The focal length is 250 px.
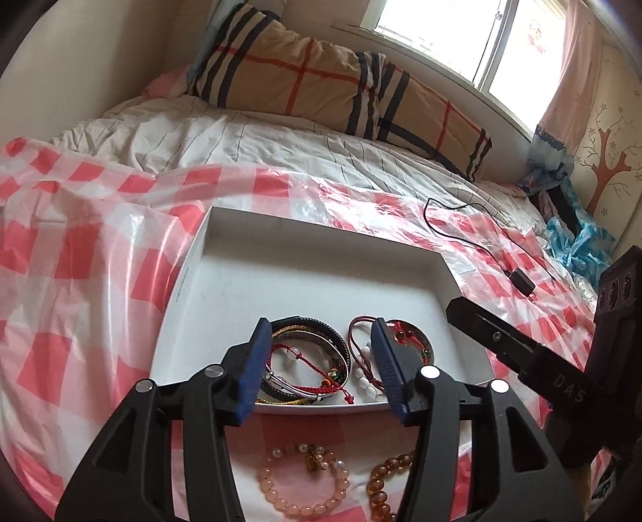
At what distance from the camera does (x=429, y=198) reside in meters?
0.546

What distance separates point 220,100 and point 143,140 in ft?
1.170

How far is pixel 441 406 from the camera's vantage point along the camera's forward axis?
58 millimetres

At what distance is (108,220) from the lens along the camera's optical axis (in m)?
0.165

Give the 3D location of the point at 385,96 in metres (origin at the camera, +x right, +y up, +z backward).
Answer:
(0.239, 0.592, -0.723)

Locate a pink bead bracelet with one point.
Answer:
(301,486)

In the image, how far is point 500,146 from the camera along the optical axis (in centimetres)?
90.9

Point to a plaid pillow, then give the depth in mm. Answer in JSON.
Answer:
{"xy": [333, 76], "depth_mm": 624}

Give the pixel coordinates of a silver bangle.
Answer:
(417,341)

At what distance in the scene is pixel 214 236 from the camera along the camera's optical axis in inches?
9.62

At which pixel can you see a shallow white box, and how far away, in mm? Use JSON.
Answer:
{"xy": [305, 257], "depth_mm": 270}

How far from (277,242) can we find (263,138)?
1.364ft

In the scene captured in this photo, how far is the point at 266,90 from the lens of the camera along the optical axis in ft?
2.001

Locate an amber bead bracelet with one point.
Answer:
[381,486]

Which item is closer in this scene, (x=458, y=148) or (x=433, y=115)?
(x=433, y=115)

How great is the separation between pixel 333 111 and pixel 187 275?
0.712 meters

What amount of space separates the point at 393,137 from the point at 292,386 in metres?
0.865

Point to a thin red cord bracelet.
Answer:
[317,378]

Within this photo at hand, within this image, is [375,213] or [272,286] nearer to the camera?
[272,286]

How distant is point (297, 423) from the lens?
14.6cm

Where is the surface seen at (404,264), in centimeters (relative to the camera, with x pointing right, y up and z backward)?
(10.9, -0.3, -30.5)

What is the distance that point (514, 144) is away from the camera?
2.966 ft

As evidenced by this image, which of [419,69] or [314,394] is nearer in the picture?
[314,394]
